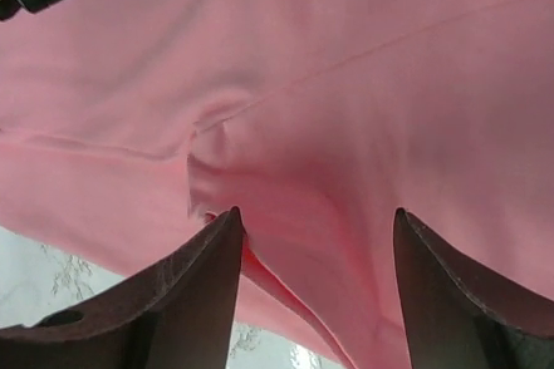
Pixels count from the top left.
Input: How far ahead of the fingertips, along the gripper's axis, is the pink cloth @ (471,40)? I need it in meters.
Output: 0.047 meters
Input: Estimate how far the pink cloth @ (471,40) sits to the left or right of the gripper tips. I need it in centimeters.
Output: right: 4.9 centimeters
